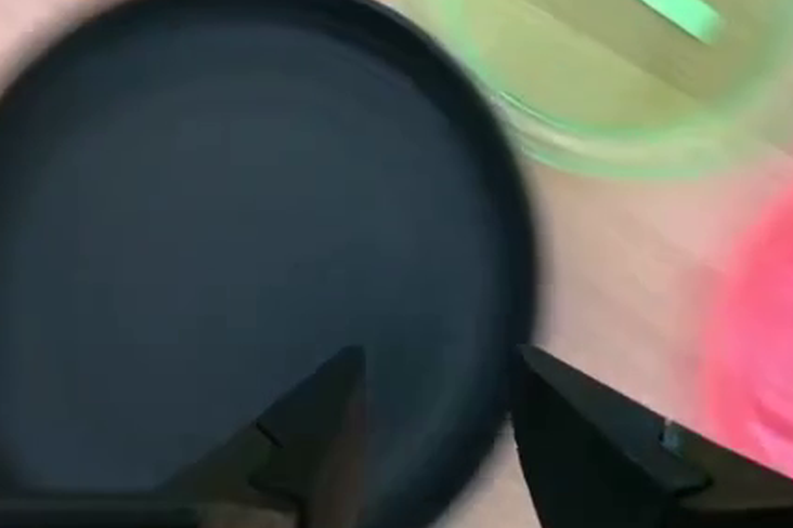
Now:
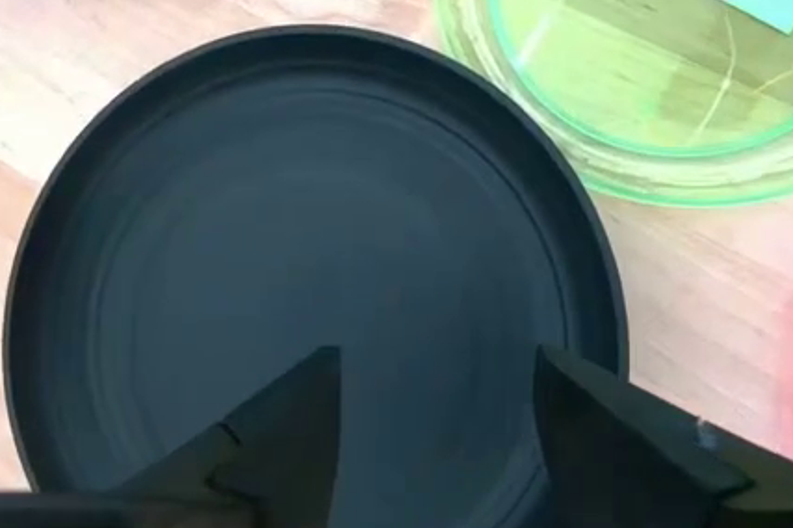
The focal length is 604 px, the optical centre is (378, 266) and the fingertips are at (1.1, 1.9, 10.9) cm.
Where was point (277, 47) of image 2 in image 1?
out of view
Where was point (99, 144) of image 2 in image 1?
[44, 72]
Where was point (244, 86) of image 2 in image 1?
[206, 29]
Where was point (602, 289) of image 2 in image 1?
[530, 268]
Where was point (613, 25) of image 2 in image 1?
[556, 16]
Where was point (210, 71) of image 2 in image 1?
[172, 9]
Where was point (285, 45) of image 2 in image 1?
out of view
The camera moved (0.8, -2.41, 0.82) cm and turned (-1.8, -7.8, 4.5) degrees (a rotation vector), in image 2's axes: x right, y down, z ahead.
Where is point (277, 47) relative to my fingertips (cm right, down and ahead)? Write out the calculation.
In image 1: out of view, so can't triangulate
Depth ≈ 18.9 cm
Right of the camera = (x − centre x) × depth / focal length = (277 − 378) × 18.9 / 604 = -3.2 cm
Down from the camera = (y − centre y) × depth / focal length = (47 − 266) × 18.9 / 604 = -6.9 cm
From the fingertips = (right, down, depth) − fingertips = (-3.2, -6.9, 18.9) − (1.1, 1.9, 10.9) = (-4.3, -8.8, 8.0) cm
Between the fingers? no
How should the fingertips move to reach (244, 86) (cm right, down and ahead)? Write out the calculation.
In image 1: (206, 29)
Lens distortion: small
With the camera's turn undone = (206, 29) rotated by (1.8, 7.8, -4.5) degrees = (272, 25)
Disparity in y = 25 − 86 = -61 px
Pixels from centre = 25 − 266 = -241 px
Depth = (focal length × move down − pixels from centre × move ahead) / disparity = (604 × (-2.41) − (-241) × 0.82) / (-61) = (-1455.64 − (-197.62)) / (-61) = -1258.02 / (-61) = 20.6 cm
Right of the camera = (x − centre x) × depth / focal length = (244 − 378) × 20.6 / 604 = -4.6 cm
Down from the camera = (y − centre y) × depth / focal length = (86 − 266) × 20.6 / 604 = -6.1 cm
From the fingertips = (right, down, depth) − fingertips = (-4.6, -6.1, 20.6) − (1.1, 1.9, 10.9) = (-5.7, -8.0, 9.7) cm
Between the fingers? no
